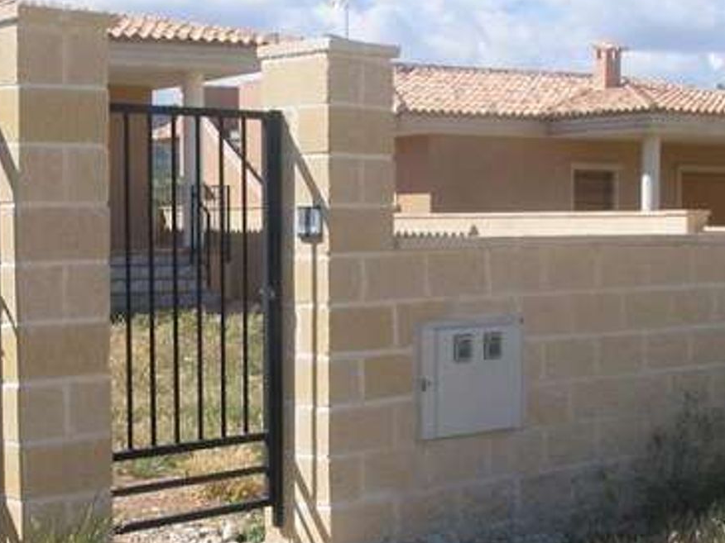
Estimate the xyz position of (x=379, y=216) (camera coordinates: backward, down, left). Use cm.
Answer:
(-792, -26, -8)

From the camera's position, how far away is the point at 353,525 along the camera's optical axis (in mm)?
7754

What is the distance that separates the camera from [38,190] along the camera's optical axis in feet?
20.5

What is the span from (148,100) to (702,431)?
54.6ft

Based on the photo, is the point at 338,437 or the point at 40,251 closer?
the point at 40,251

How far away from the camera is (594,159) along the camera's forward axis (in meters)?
34.4

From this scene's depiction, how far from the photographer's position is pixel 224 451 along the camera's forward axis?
9093 millimetres

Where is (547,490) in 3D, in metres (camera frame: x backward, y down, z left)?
(-8.88, 1.17, -0.98)

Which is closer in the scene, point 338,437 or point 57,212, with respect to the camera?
point 57,212

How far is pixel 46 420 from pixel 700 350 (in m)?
4.82

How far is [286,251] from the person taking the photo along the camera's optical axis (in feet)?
25.6

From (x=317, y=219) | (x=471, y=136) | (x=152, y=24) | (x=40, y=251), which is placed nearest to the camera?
(x=40, y=251)

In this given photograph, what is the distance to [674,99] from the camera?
33.7m

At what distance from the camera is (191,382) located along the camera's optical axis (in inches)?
495

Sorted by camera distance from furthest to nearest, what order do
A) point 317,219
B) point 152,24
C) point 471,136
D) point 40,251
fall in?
point 471,136 → point 152,24 → point 317,219 → point 40,251

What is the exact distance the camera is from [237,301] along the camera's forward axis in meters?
18.0

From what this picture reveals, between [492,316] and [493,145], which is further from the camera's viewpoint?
[493,145]

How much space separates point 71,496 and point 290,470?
159 cm

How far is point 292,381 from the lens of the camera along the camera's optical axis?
25.5 ft

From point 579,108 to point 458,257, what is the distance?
24.7 m

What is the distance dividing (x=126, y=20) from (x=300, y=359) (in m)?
16.5

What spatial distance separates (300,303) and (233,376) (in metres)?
5.12

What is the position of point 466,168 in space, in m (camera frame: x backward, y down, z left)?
(-32.28, -1.99, -1.99)
